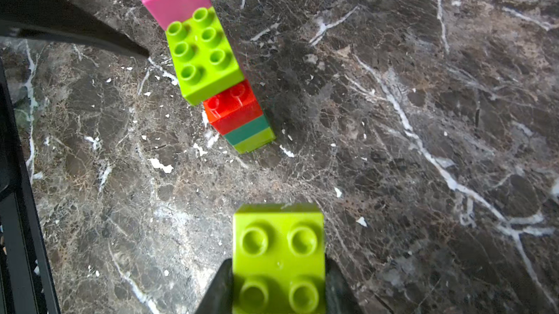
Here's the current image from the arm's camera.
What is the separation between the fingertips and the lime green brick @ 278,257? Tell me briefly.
Distance from the claw tips to the lime green brick @ 278,257 is estimated at 1.9 cm.
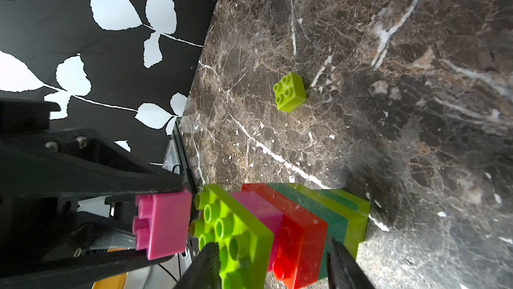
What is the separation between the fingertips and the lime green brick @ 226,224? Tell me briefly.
Distance from the claw tips to the lime green brick @ 226,224 is estimated at 2.5 cm.
